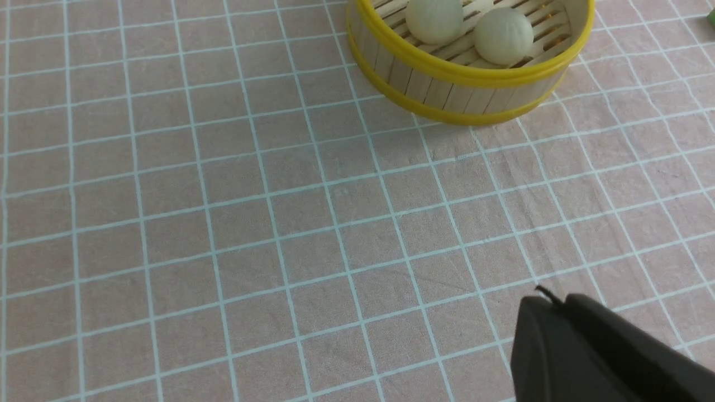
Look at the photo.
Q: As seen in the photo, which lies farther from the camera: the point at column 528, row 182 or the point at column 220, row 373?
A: That would be the point at column 528, row 182.
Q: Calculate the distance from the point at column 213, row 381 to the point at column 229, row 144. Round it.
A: approx 19 centimeters
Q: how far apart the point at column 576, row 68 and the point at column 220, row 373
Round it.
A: roughly 44 centimeters
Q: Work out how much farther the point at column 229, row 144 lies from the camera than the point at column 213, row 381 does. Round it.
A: Approximately 8 centimeters.
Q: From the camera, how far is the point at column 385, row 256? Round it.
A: It's roughly 40 centimeters from the lens.
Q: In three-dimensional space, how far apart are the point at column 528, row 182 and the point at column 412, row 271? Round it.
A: I'd say 14 centimeters.
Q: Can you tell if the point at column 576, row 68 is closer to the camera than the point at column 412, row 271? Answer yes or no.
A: no
